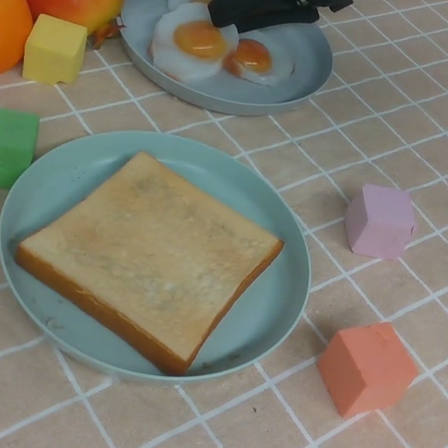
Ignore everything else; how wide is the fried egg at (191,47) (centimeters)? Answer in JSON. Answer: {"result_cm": 6.3}
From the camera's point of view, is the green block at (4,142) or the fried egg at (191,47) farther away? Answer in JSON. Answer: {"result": "fried egg"}
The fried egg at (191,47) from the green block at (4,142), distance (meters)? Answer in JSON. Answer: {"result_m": 0.188}
